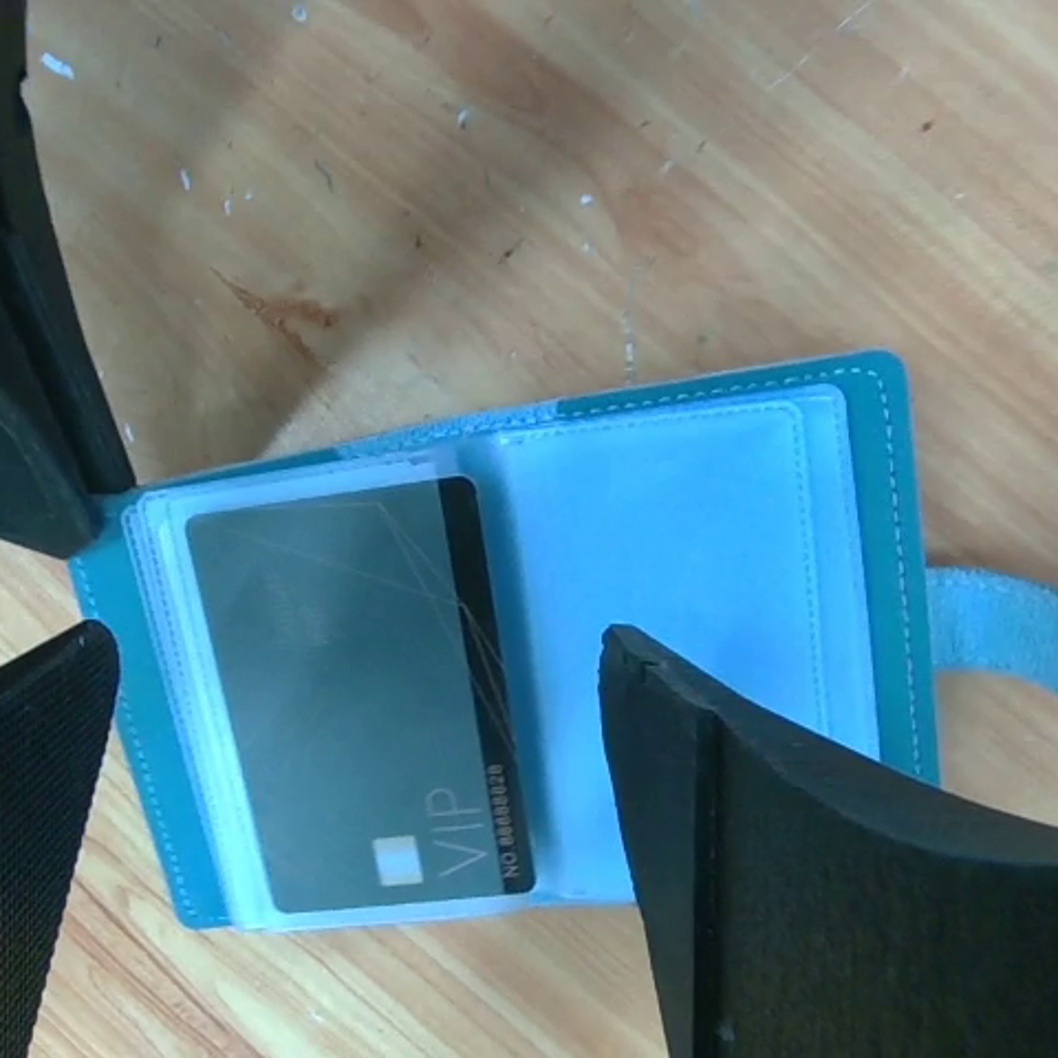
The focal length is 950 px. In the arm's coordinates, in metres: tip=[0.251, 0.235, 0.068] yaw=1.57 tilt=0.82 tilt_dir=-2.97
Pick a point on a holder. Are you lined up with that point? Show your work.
Holder: pixel (671, 532)
Going straight down, the gripper lands at: (389, 621)
Gap right in the image ~ 0.050 m
Gap up in the image ~ 0.016 m
Image right, in the arm's axes = (cos(yaw), sin(yaw)) = (cos(1.57), sin(1.57)) = (0.001, 1.000)
Image up, in the arm's axes = (-sin(yaw), cos(yaw)) = (-1.000, 0.001)
Move = gap right * image right + gap up * image up = 0.050 * (0.001, 1.000) + 0.016 * (-1.000, 0.001) = (-0.016, 0.050) m
New position = tip + move = (0.251, 0.235) + (-0.016, 0.050) = (0.235, 0.285) m
Length of the move = sqrt((-0.016)**2 + 0.050**2) = 0.052 m
Lined up (within 0.02 m)? 0.052 >= 0.02, so no
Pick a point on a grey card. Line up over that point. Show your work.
Grey card: pixel (351, 706)
Going straight down, the gripper lands at: (389, 621)
Gap right in the image ~ -0.008 m
Gap up in the image ~ -0.017 m
Image right, in the arm's axes = (cos(yaw), sin(yaw)) = (cos(1.57), sin(1.57)) = (0.001, 1.000)
Image up, in the arm's axes = (-sin(yaw), cos(yaw)) = (-1.000, 0.001)
Move = gap right * image right + gap up * image up = -0.008 * (0.001, 1.000) + (-0.017) * (-1.000, 0.001) = (0.017, -0.008) m
New position = tip + move = (0.251, 0.235) + (0.017, -0.008) = (0.268, 0.227) m
Length of the move = sqrt(0.017**2 + (-0.008)**2) = 0.019 m
Lined up to begin with (within 0.02 m)? 0.019 < 0.02, so yes
